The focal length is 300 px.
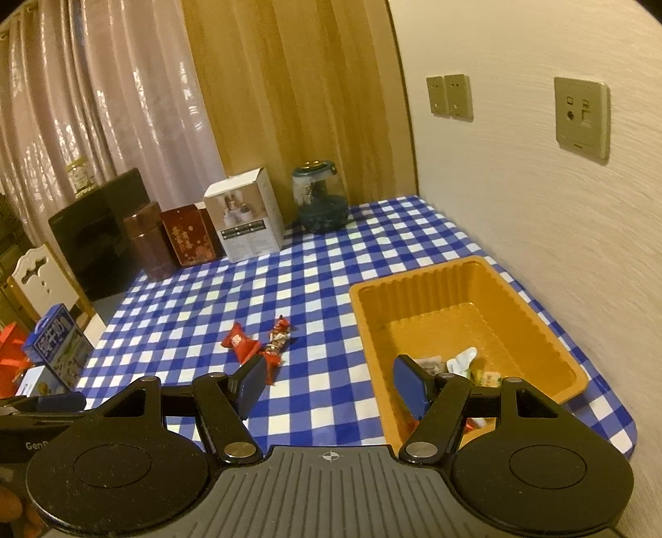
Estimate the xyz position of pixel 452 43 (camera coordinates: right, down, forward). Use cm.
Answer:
(22.7, -44.8, 40.6)

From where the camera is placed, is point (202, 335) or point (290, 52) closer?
point (202, 335)

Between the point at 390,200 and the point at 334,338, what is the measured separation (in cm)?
52.8

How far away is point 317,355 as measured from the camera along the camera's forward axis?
44.5 centimetres

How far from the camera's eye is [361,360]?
0.419m

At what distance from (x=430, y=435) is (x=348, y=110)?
2.650 feet

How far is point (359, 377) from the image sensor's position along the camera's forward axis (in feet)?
1.294

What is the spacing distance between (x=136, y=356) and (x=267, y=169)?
55.3cm

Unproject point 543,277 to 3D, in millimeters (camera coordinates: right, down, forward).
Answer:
(329, -15, 394)

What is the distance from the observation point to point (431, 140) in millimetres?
667

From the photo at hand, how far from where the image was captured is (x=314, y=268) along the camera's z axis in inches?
25.25

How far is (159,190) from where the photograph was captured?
1532mm

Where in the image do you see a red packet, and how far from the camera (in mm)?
[242, 343], 465 mm

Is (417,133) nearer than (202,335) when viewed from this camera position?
No

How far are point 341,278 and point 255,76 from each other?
54.5 cm

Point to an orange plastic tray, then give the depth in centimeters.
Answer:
(413, 285), 44.6 centimeters

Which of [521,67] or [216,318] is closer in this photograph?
[521,67]

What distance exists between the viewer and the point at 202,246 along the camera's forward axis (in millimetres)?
748

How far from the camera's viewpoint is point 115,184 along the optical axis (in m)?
0.847
